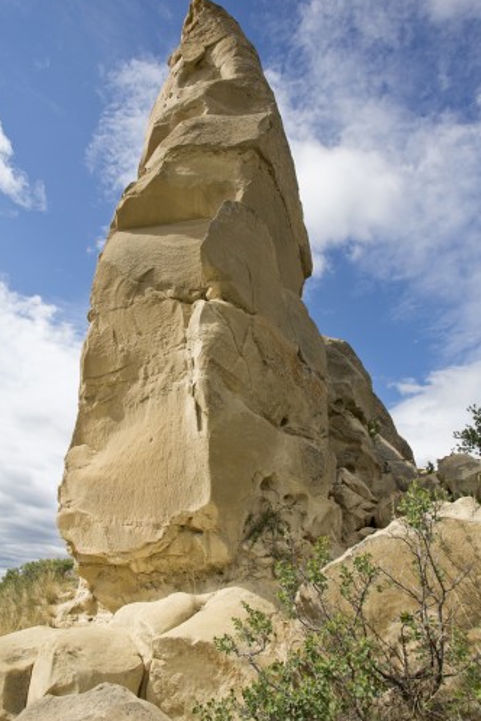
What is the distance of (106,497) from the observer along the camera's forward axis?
6.57m

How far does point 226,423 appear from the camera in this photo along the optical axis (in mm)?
6403

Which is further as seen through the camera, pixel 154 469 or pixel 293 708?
pixel 154 469

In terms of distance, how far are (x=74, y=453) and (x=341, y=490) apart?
3.64 metres

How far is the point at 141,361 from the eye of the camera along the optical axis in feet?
23.6

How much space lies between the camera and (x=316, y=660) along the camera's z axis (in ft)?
11.2

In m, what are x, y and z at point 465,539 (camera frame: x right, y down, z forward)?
(1.60, 1.27, 4.31)

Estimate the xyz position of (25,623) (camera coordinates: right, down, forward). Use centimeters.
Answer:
(-251, 307, 695)

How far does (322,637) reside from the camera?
3568mm

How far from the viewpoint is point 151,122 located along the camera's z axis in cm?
1067

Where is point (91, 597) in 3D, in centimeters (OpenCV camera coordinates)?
(-175, 279, 702)

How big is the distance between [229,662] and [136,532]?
208 cm

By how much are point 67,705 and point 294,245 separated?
778 cm

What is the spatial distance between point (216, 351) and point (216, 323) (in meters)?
0.37

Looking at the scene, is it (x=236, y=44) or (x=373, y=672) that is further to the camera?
(x=236, y=44)

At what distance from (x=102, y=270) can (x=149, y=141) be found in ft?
10.6

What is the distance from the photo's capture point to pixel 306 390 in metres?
8.29

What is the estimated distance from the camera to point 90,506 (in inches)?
261

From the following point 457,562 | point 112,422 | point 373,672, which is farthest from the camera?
point 112,422

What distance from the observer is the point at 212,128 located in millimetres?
8924

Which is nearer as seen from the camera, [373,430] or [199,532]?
[199,532]

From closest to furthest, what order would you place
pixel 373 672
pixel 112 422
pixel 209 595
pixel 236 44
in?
pixel 373 672 → pixel 209 595 → pixel 112 422 → pixel 236 44

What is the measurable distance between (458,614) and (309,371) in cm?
480
